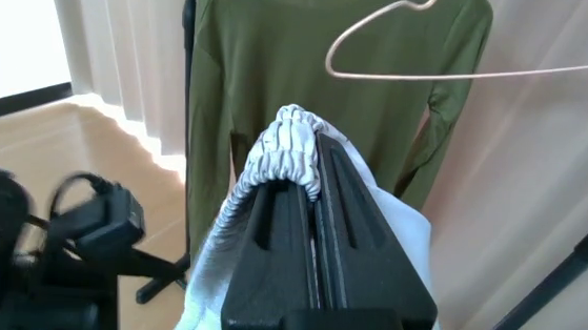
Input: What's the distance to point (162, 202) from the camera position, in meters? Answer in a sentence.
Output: In this image, the depth of point (162, 202) is roughly 1.285 m.
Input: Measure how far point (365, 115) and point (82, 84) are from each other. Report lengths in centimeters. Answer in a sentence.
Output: The distance separating point (365, 115) and point (82, 84) is roughly 134.5 cm.
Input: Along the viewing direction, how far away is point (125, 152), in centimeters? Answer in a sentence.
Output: From where the picture was taken, point (125, 152) is about 142.2 cm away.
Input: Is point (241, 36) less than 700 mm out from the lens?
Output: yes
